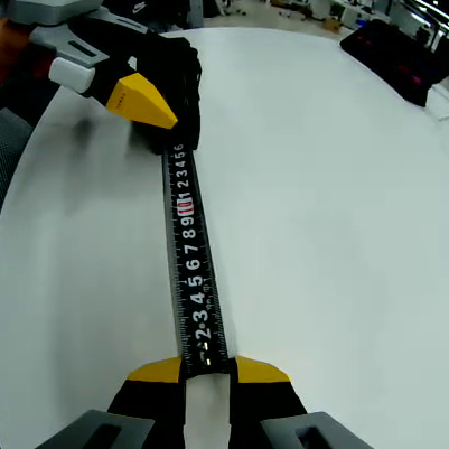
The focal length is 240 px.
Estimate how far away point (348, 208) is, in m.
0.16
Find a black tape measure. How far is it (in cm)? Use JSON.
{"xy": [204, 355], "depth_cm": 10.7}
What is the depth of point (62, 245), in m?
0.16
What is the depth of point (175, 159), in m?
0.17
